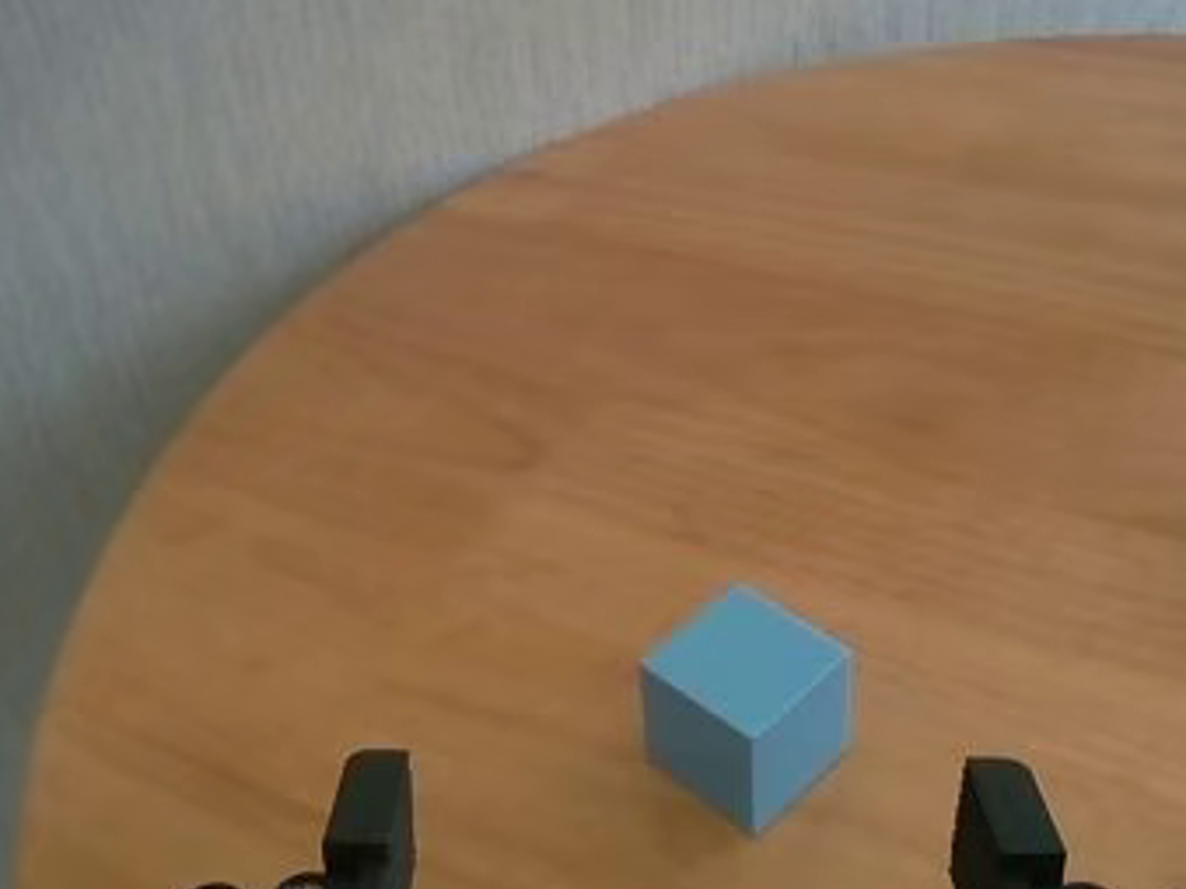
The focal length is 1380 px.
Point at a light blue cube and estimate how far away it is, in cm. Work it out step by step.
Pixel: (743, 687)
Endpoints: (667, 642), (832, 766)
Size in the image = sqrt((832 - 667)^2 + (766 - 642)^2) = 206 px
Actual size ≈ 4.3 cm
Distance from the camera = focal length * actual size / size in the image = 1380 * 4.3 / 206 = 28.8 cm
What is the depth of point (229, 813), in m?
0.286
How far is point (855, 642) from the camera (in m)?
0.310
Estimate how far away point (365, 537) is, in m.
0.352
